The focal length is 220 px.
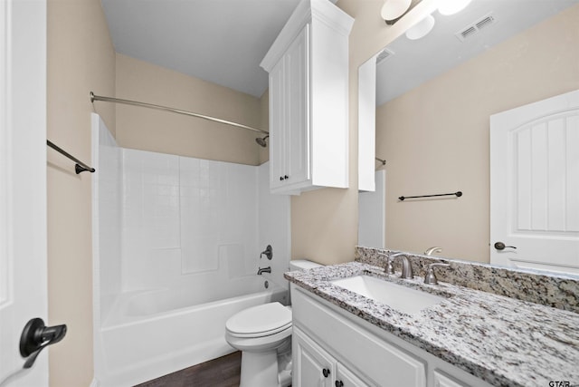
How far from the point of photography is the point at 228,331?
1347 millimetres

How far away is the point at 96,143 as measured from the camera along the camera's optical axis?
57.0 inches

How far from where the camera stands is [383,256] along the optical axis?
127 cm

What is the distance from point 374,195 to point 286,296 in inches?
51.2

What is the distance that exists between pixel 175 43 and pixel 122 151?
3.75 feet

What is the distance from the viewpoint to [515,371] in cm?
43

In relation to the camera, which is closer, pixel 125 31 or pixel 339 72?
pixel 339 72

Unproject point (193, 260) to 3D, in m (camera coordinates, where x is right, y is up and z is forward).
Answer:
(-1.05, -0.73, 2.43)

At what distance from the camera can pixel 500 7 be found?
881mm

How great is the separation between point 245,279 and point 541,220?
2569 millimetres

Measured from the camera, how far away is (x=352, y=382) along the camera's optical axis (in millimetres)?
756

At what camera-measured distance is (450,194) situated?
98cm

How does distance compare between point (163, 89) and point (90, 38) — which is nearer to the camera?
point (90, 38)

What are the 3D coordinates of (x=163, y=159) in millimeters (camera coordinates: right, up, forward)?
(-1325, 361, 2328)

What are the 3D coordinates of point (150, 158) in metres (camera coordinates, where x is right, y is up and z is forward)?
(-1.42, 0.36, 2.27)

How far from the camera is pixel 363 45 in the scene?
1.44 m

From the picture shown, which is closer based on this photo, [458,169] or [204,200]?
[458,169]

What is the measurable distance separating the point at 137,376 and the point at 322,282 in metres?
1.53

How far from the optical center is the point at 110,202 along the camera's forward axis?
5.83 ft

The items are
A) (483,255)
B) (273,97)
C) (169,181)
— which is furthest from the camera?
(169,181)

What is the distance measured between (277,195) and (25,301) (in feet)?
6.55

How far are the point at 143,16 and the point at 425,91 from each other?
85.2 inches

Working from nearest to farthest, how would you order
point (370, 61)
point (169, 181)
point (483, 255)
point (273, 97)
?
point (483, 255) → point (370, 61) → point (273, 97) → point (169, 181)
